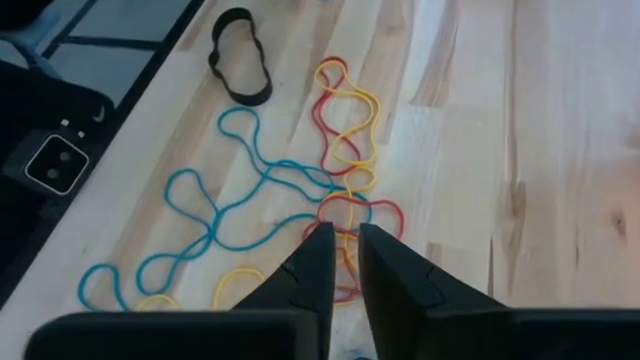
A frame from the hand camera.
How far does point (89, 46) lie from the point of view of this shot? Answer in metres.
1.96 metres.

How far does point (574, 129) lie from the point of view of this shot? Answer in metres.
0.29 metres.

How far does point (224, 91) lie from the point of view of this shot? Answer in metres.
0.37 metres.

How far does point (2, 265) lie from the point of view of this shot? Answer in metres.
0.30 metres.

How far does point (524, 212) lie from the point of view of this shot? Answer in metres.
0.26 metres.

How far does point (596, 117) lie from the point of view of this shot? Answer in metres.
0.29 metres.

